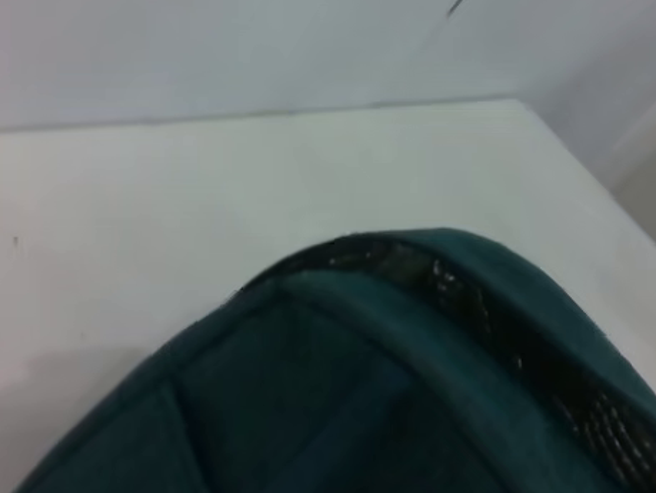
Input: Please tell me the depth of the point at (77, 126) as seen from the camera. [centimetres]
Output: 49 centimetres
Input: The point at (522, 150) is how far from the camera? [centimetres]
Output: 82 centimetres
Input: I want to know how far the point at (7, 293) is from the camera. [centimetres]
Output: 39 centimetres
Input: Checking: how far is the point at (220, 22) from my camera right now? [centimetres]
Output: 47 centimetres
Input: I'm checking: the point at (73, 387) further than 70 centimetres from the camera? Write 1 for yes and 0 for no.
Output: 0
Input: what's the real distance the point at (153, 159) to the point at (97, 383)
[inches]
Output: 6 inches
